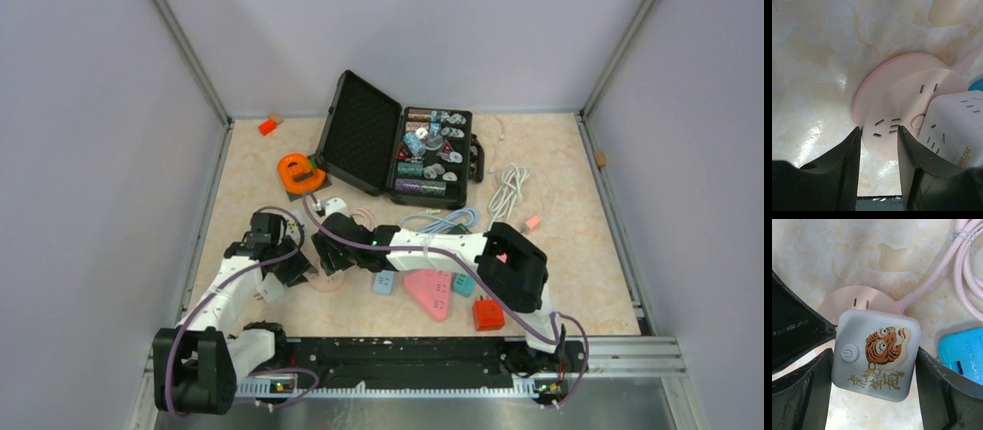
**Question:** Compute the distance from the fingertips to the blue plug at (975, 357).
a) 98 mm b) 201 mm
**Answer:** a

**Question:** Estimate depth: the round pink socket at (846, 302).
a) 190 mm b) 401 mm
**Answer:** a

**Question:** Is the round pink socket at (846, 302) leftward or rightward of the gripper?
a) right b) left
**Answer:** b

